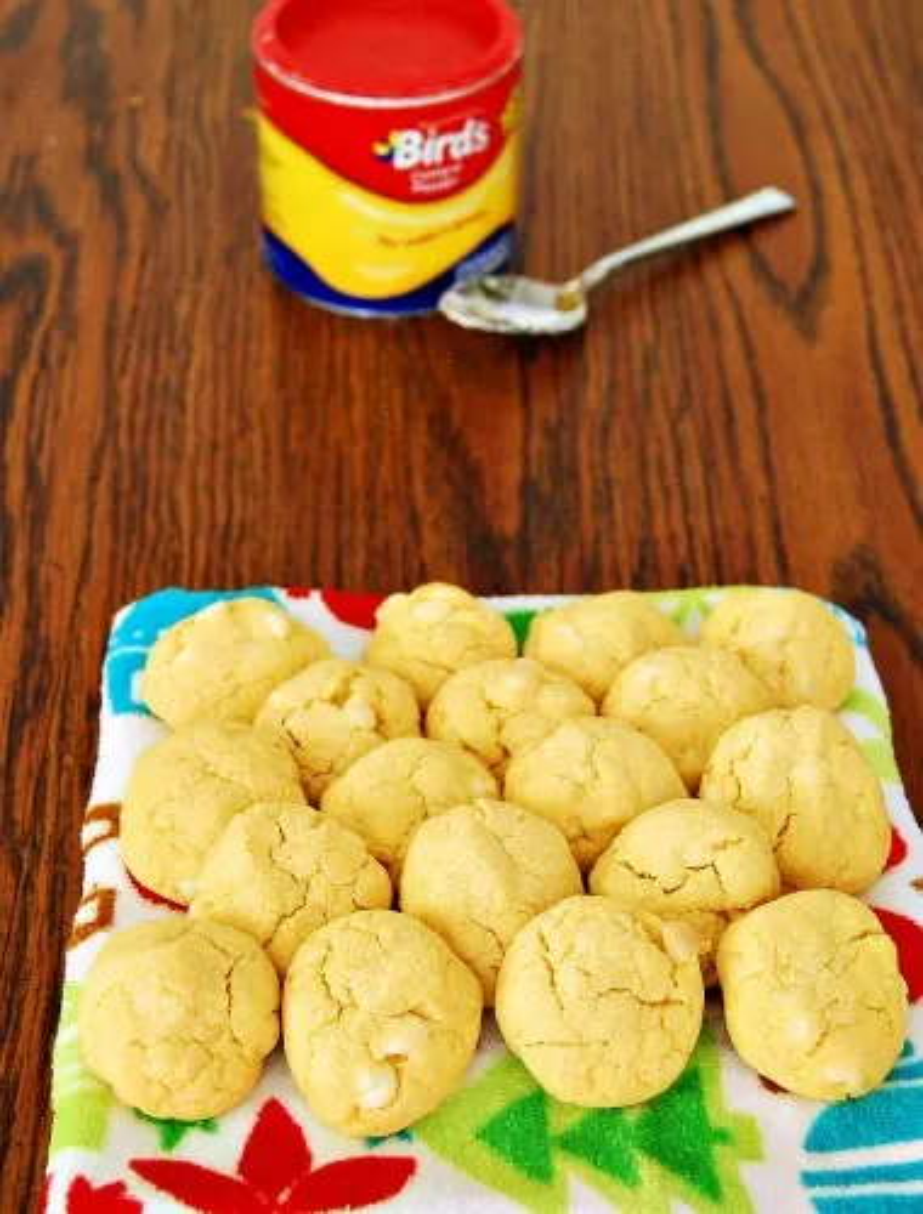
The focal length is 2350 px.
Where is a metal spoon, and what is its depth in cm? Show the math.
Location: (572, 295)
Opposite edges: (457, 324), (790, 197)
Apparent size = sqrt((790 - 457)^2 + (324 - 197)^2) = 356 px
Real size ≈ 11.1 cm
Depth = focal length * real size / apparent size = 2350 * 11.1 / 356 = 73.3 cm
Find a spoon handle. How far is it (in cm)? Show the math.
Location: (693, 231)
Opposite edges: (579, 280), (790, 195)
Apparent size = sqrt((790 - 579)^2 + (280 - 195)^2) = 227 px
Real size ≈ 7.5 cm
Depth = focal length * real size / apparent size = 2350 * 7.5 / 227 = 77.6 cm
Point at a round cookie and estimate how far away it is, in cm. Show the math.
Location: (377, 1023)
Opposite edges: (367, 1135), (389, 911)
Apparent size = sqrt((389 - 367)^2 + (1135 - 911)^2) = 225 px
Real size ≈ 4.8 cm
Depth = focal length * real size / apparent size = 2350 * 4.8 / 225 = 50.1 cm
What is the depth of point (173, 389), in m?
0.72
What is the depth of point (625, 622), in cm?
58.4
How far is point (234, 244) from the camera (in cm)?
77.3
